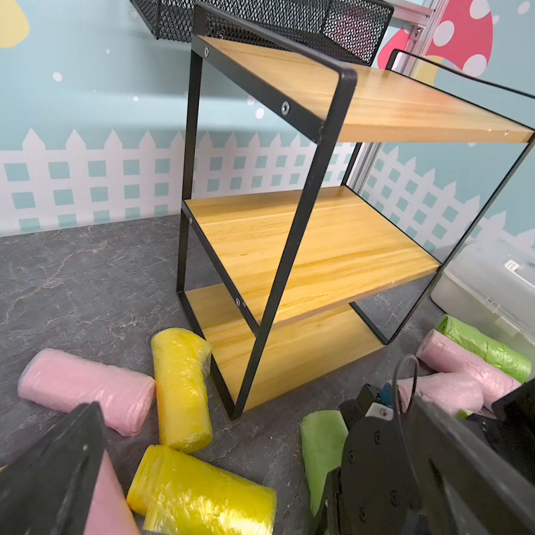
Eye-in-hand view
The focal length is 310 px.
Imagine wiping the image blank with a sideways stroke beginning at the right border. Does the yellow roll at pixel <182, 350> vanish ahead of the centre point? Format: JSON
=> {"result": "no"}
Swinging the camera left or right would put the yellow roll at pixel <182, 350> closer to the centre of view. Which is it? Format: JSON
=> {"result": "left"}
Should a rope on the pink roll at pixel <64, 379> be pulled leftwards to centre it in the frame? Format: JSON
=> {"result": "no"}
